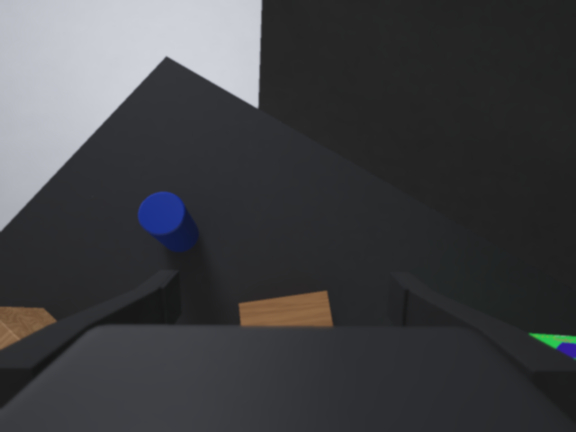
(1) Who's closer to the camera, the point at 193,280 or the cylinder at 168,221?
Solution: cylinder at 168,221
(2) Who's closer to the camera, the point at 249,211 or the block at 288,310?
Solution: block at 288,310
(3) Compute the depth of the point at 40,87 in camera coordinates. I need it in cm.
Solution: 101.2
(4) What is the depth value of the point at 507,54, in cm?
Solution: 36.8
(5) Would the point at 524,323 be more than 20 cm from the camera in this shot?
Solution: yes
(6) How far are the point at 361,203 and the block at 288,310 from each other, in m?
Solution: 0.128
